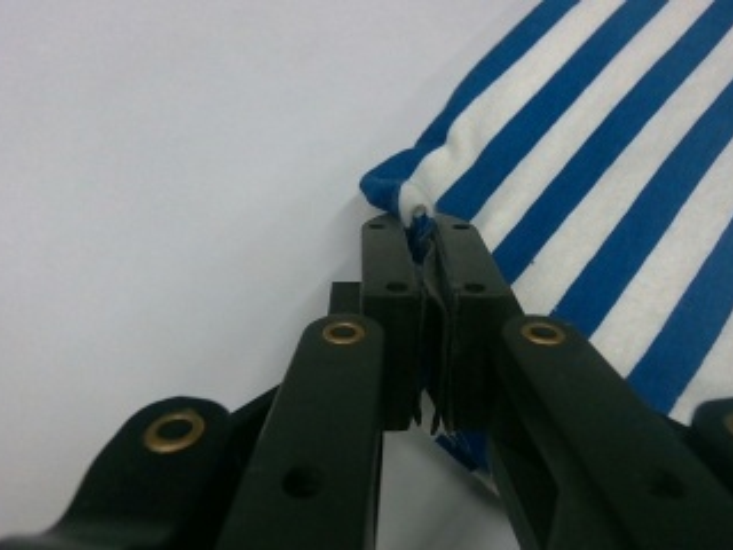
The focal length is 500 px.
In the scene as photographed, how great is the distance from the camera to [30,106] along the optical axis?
0.520 feet

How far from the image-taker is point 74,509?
0.168ft

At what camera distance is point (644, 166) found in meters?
0.135

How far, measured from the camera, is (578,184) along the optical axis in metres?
0.133

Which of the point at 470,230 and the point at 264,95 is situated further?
the point at 264,95

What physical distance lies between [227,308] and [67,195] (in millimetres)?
62

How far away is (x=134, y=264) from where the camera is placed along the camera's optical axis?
128mm

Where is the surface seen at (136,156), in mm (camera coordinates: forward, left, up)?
(145, 66, 34)

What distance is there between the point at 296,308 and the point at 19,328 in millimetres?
68

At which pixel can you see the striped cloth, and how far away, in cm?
(676, 218), 12.4 cm

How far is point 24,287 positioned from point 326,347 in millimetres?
98

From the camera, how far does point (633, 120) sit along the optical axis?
0.474ft

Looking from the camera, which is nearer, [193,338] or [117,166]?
[193,338]

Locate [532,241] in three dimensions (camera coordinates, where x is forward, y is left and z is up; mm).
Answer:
(123, -42, 8)

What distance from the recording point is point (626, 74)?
0.154 meters

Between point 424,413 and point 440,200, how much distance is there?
0.062m

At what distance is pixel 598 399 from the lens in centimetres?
6.2

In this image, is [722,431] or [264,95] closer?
[722,431]
